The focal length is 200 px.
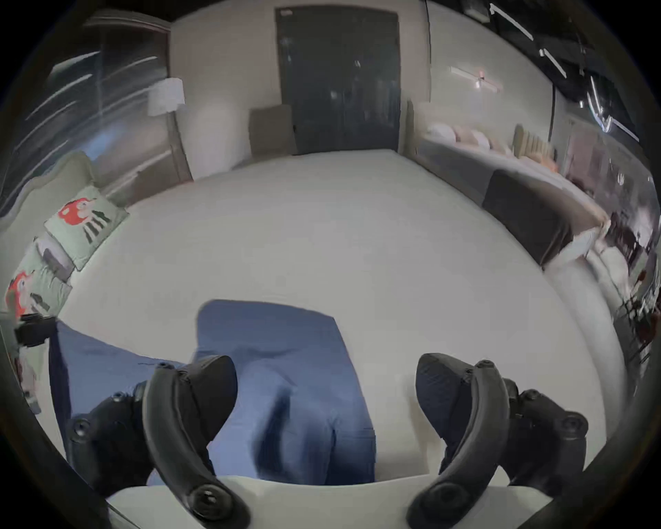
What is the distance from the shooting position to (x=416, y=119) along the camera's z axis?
70.06 inches

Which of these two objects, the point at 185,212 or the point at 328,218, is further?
the point at 185,212

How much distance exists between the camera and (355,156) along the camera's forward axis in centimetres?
76.1

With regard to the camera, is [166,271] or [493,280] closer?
[493,280]

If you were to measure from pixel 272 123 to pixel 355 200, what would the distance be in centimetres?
135.2

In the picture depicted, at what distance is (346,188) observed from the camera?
1.584 ft

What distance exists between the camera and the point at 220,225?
38.9 centimetres

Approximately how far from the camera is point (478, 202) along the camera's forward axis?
1212 mm

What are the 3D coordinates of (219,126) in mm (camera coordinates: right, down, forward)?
(-1298, -1626, 1674)

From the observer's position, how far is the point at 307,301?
0.233 metres

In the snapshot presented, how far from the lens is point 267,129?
4.093 feet

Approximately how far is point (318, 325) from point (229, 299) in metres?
0.129

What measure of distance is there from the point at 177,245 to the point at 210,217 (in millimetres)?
114

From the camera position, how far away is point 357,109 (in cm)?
185.5

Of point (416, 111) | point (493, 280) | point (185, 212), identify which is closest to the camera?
point (493, 280)

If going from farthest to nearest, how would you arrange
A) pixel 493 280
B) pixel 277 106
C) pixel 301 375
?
pixel 277 106 → pixel 493 280 → pixel 301 375

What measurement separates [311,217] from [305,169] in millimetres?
358

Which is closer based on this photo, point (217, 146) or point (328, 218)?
point (328, 218)

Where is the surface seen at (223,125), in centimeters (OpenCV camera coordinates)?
(-125.5, -163.8, 167.8)

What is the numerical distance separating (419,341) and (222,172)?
3.349 feet

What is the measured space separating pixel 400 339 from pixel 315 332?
9.0cm

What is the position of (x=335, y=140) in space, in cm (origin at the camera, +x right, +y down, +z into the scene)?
(6.1, -155.4, 211.2)

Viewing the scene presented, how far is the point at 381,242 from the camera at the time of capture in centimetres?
30.9
